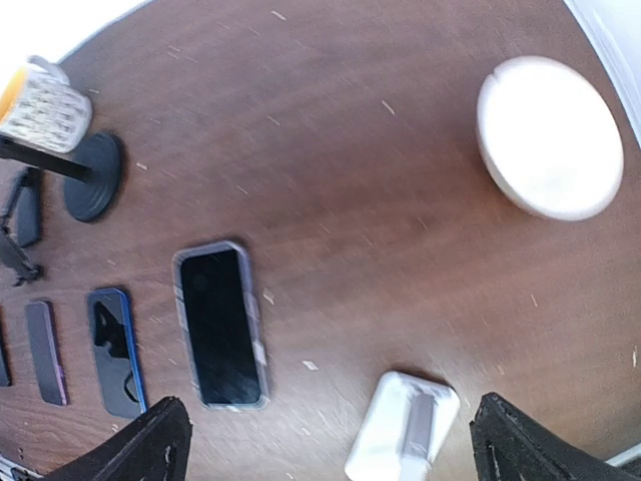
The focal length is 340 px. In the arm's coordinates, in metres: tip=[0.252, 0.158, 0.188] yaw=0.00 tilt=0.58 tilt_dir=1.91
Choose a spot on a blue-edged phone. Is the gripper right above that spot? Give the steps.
Blue-edged phone: pixel (110, 310)
Spot straight below the gripper: (378, 333)
Error right in the picture ≈ -0.281 m
Error up in the picture ≈ 0.008 m
Picture right, in the arm's axes = (cos(yaw), sin(yaw)) = (cos(0.00), sin(0.00)) = (1.000, 0.000)
Picture up, in the arm's axes = (-sin(yaw), cos(yaw)) = (0.000, 1.000)
Move = error right * picture right + error up * picture up = -0.281 * (1.000, 0.000) + 0.008 * (0.000, 1.000) = (-0.281, 0.008) m
Target = tip + move = (0.252, 0.158) + (-0.281, 0.008) = (-0.029, 0.166) m
Length of the move = sqrt((-0.281)^2 + 0.008^2) = 0.281 m
Lined up (within 0.02 m)? 0.281 >= 0.02, so no
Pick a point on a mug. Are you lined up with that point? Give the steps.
Mug: pixel (45, 114)
Spot straight below the gripper: (378, 333)
Error right in the picture ≈ -0.364 m
Error up in the picture ≈ 0.231 m
Picture right, in the arm's axes = (cos(yaw), sin(yaw)) = (cos(0.00), sin(0.00)) = (1.000, 0.000)
Picture up, in the arm's axes = (-sin(yaw), cos(yaw)) = (0.000, 1.000)
Move = error right * picture right + error up * picture up = -0.364 * (1.000, 0.000) + 0.231 * (0.000, 1.000) = (-0.364, 0.231) m
Target = tip + move = (0.252, 0.158) + (-0.364, 0.231) = (-0.112, 0.389) m
Length of the move = sqrt((-0.364)^2 + 0.231^2) = 0.431 m
Lined up (within 0.02 m)? 0.431 >= 0.02, so no
